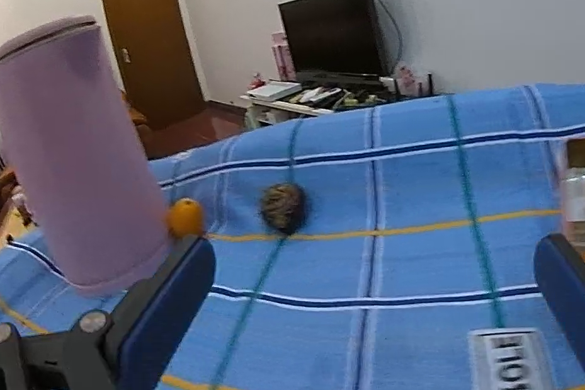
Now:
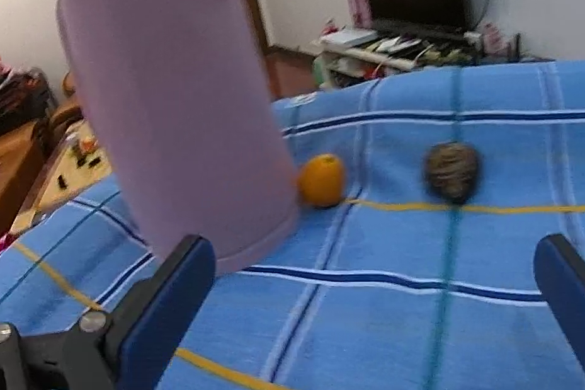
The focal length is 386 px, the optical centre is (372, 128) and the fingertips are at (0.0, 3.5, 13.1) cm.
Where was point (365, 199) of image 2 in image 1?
[221, 233]
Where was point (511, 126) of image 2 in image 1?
[335, 165]
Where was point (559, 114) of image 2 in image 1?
[378, 152]
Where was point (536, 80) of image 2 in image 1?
[362, 124]
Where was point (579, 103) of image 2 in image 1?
[397, 139]
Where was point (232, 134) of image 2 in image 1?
[111, 186]
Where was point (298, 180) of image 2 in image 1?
[167, 220]
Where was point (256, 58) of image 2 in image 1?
[130, 127]
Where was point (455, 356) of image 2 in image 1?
[249, 345]
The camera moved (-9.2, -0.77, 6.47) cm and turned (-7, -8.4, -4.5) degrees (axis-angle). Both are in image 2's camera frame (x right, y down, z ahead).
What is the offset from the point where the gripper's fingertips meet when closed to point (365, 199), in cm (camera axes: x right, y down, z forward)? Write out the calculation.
Match in image 1: (221, 233)
Lens distortion: too large to triangulate
Depth ≈ 28.9 cm
Right of the camera = (x − centre x) × depth / focal length = (365 − 372) × 28.9 / 386 = -0.5 cm
Down from the camera = (y − centre y) × depth / focal length = (199 − 128) × 28.9 / 386 = 5.3 cm
From the fingertips = (right, down, depth) − fingertips = (-0.5, 5.3, 28.9) − (0.0, 3.5, 13.1) = (-0.5, 1.8, 15.8) cm
Would the fingertips close on that exact spot? no
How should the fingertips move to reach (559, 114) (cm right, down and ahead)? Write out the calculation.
Match in image 1: (378, 152)
Lens distortion: too large to triangulate
Depth ≈ 28.0 cm
Right of the camera ≈ 14.7 cm
Down from the camera ≈ -1.0 cm
From the fingertips = (right, down, depth) − fingertips = (14.7, -1.0, 28.0) − (0.0, 3.5, 13.1) = (14.7, -4.5, 14.9) cm
Would the fingertips close on that exact spot? no
